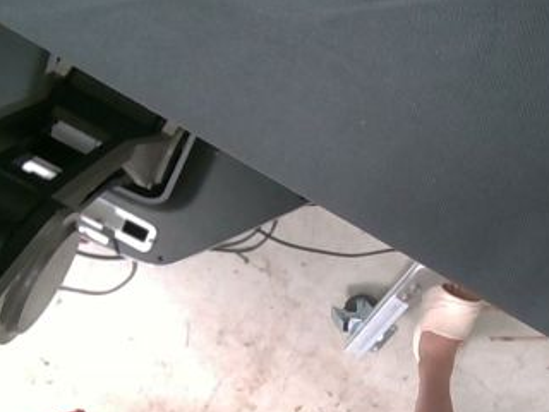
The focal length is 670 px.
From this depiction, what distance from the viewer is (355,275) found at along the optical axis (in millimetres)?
1447

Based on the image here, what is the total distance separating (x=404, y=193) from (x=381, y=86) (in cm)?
4.0

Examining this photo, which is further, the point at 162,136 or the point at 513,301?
the point at 162,136

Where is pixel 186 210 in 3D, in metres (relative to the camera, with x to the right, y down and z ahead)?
(-0.127, 0.009, 0.998)

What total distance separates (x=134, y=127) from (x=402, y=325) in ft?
2.90

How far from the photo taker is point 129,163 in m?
0.84

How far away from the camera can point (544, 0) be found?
19.1 centimetres

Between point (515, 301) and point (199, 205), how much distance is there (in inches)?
30.13

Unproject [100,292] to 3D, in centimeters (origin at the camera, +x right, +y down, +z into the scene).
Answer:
(-42.8, 21.9, 169.1)

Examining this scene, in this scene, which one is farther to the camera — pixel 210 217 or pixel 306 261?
pixel 306 261

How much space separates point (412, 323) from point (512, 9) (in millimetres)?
1352

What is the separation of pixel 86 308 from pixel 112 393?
1.086ft

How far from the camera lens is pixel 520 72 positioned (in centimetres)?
20.3

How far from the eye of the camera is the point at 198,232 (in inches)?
40.02

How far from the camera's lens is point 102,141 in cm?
81.5

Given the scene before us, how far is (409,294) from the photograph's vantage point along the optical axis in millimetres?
1273

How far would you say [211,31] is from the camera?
222 mm

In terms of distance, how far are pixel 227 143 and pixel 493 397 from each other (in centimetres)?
149.9

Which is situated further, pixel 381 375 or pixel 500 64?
pixel 381 375

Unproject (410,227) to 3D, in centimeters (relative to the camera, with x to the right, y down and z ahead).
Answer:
(5.1, 0.8, 24.2)

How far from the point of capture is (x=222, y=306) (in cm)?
161.0

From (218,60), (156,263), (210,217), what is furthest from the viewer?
(156,263)

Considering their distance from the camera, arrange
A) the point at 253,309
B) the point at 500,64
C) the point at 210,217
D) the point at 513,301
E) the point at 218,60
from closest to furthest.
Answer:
the point at 500,64 < the point at 218,60 < the point at 513,301 < the point at 210,217 < the point at 253,309
